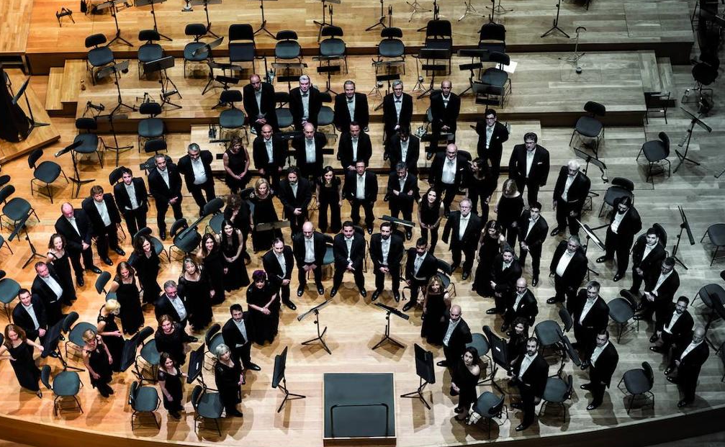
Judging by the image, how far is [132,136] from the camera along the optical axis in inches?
509

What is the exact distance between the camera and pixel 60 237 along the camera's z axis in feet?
35.0

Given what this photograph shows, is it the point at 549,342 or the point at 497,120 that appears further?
the point at 497,120

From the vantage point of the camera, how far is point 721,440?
10595 millimetres

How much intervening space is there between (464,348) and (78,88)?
6110 mm

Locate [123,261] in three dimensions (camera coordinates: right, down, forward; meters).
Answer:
(-2.56, 0.41, 11.53)

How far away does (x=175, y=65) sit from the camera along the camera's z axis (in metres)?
13.5

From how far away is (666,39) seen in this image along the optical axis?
13581 millimetres

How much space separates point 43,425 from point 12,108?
4.09 metres

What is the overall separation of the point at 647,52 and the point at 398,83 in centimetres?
359

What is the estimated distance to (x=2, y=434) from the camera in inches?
418

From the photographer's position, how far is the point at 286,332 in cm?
1104

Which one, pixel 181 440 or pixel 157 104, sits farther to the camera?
pixel 157 104

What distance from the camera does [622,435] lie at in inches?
411

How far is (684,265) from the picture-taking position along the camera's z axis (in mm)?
11547

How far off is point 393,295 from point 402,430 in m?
1.65

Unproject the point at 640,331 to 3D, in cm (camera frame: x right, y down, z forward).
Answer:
(284, 110, 1106)

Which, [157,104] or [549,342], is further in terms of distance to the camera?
[157,104]

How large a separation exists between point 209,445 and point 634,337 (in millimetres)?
4391

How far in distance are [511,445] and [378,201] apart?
3348mm

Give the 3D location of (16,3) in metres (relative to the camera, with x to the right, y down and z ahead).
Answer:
(-4.51, -2.88, 14.03)
